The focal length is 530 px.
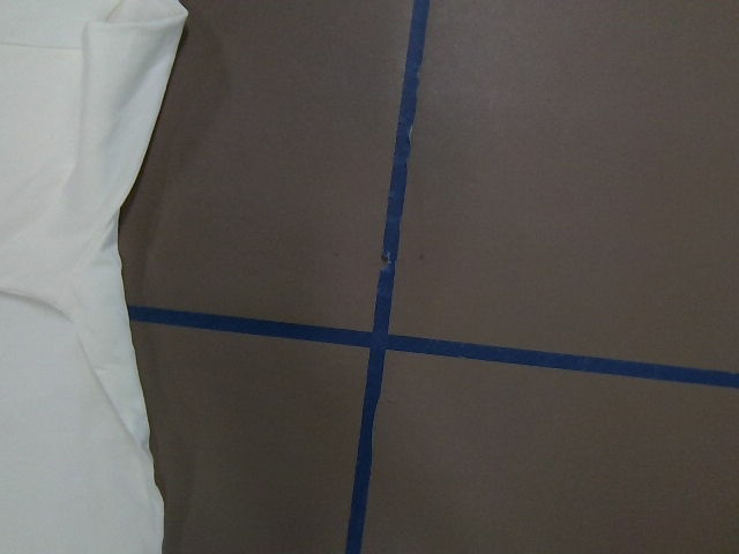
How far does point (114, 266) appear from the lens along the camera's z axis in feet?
1.120

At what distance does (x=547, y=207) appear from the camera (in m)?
0.346

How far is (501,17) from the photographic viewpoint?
1.134 feet

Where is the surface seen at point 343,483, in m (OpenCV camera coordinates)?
(-0.018, 0.134, 0.344)

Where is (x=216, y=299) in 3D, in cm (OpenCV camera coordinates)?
(-9.9, 1.6, 34.4)

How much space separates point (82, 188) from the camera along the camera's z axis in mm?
341

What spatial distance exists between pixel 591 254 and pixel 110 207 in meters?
0.310

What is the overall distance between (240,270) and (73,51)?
17.9 centimetres

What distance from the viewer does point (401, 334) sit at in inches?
13.57

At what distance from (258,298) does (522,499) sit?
0.215m

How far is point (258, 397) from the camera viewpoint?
1.127 ft

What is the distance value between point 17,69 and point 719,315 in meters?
0.483

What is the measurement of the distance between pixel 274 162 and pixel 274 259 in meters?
0.063

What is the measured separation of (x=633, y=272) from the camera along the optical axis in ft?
1.137

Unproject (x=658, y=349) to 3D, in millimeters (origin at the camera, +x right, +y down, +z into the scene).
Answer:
(187, 48, 347)

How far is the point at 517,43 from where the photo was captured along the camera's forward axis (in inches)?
13.61

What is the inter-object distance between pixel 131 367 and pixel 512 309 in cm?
24.8

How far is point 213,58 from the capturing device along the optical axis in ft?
1.130
